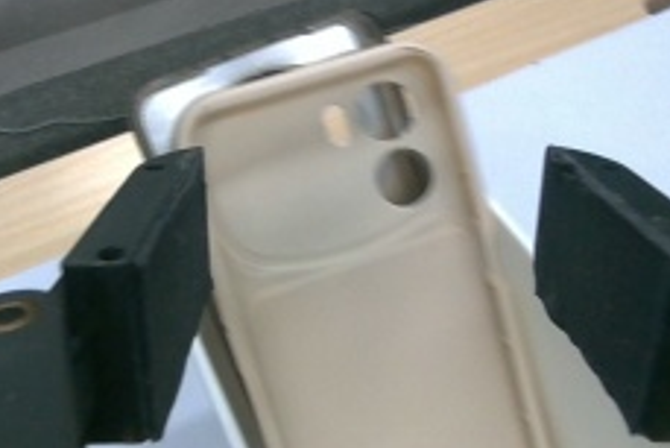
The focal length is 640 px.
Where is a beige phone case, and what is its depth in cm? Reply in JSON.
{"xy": [370, 332], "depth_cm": 18.9}
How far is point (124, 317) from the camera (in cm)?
7.1
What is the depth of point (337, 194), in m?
0.19
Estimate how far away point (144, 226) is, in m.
0.08
